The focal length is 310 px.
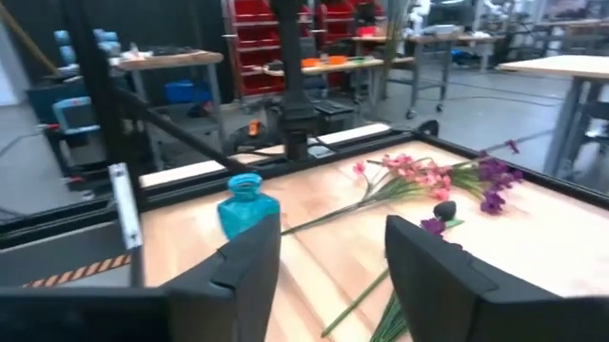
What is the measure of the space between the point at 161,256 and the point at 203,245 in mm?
64

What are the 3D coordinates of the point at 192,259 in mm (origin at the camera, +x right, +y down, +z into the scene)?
(-173, 134, 467)

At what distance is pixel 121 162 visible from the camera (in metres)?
0.541

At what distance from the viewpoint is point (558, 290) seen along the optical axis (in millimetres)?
380

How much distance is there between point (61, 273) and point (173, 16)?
14.494ft

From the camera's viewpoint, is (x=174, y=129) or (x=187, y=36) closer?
(x=174, y=129)

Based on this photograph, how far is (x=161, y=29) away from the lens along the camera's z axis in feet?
13.112

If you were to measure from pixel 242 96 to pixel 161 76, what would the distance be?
1255 millimetres

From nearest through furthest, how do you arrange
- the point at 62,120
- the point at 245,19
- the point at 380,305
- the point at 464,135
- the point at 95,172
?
the point at 380,305 → the point at 62,120 → the point at 95,172 → the point at 464,135 → the point at 245,19

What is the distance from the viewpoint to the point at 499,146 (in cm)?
285.4

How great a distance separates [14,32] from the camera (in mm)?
3521

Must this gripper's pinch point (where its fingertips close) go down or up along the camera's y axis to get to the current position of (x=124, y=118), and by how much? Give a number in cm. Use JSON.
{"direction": "up", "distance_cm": 11.1}

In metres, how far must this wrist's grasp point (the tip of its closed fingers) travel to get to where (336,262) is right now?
0.357

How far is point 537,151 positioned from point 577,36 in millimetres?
2886

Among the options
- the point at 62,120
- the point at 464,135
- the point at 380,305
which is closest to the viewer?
the point at 380,305

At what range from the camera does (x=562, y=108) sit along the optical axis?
200.5 cm

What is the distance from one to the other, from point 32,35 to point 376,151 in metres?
4.611

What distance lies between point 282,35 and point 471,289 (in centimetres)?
63.4

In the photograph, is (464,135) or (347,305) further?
(464,135)

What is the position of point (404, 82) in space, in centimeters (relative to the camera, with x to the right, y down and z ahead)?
(128.4, -117.5, 398.2)

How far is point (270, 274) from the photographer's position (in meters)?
0.086

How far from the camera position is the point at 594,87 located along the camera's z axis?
2179 millimetres

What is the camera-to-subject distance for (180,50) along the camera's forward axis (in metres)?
2.669

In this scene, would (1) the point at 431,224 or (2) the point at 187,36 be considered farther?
(2) the point at 187,36

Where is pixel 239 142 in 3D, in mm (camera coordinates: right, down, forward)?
(-424, -193, 1949)

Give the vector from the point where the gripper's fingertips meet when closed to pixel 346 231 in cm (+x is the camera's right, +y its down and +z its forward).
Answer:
(5.7, 8.0, 40.4)

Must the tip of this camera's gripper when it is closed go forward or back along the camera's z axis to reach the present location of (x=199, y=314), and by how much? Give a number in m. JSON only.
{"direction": "back", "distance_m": 0.068}
